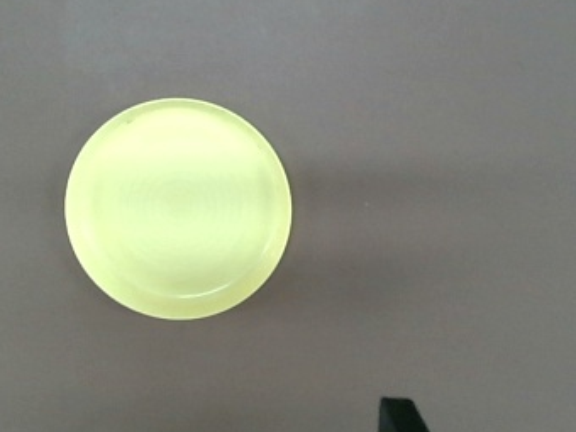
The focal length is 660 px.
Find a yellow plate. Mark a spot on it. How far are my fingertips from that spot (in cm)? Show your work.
Where the fingertips would meet: at (191, 410), depth: about 16.4 cm
Yellow plate: at (180, 190), depth: about 54.9 cm
Forward = object depth - fingertip depth = 54.9 - 16.4 = 38.5 cm
Right of the fingertips: about -3.4 cm
Down from the fingertips: about -4.4 cm
Distance = sqrt(forward^2 + right^2 + down^2) = sqrt(38.5^2 + (-3.4)^2 + (-4.4)^2) = 38.9 cm
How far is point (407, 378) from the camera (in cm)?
57.8
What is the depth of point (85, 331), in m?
0.572
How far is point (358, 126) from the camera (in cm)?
54.5
